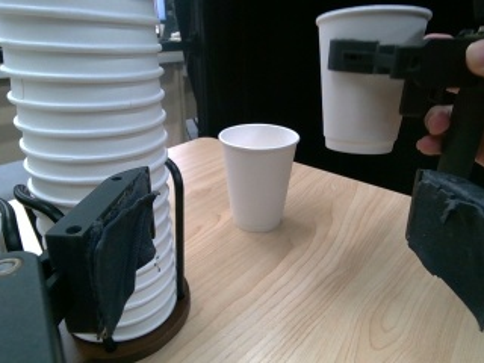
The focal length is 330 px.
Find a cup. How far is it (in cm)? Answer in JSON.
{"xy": [257, 164], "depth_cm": 33.8}
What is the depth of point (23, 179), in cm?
147.4
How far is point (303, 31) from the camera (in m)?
1.216
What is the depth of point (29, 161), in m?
0.188
